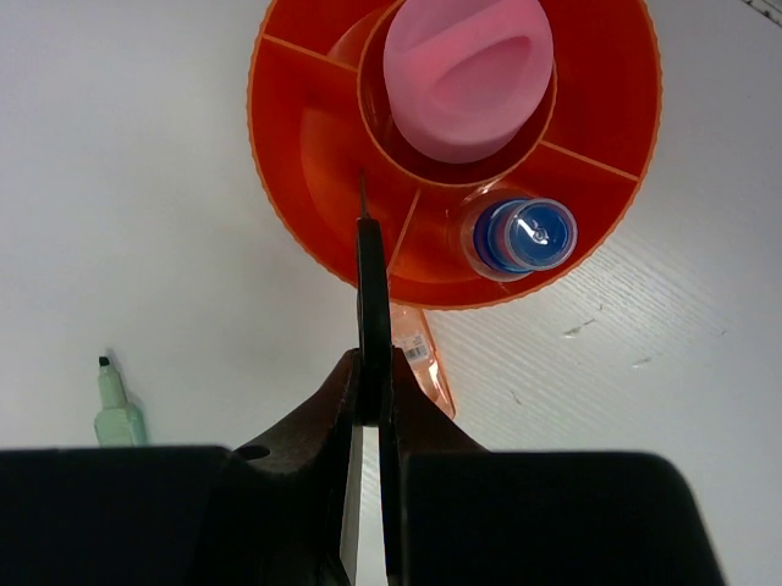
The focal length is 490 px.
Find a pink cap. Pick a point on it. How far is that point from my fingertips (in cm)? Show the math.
Where the fingertips would meet: pixel (376, 359), depth ≈ 14.9 cm
Pink cap: pixel (468, 64), depth ≈ 11.4 cm
Ahead = object depth - fingertip depth = 11.4 - 14.9 = -3.5 cm
Right of the fingertips ≈ 2.3 cm
Down from the fingertips ≈ -7.4 cm
Straight-line distance = √(ahead² + right² + down²) = √((-3.5)² + 2.3² + (-7.4)²) = 8.5 cm
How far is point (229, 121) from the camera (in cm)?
27.0
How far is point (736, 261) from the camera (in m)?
0.27
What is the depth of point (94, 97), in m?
0.27
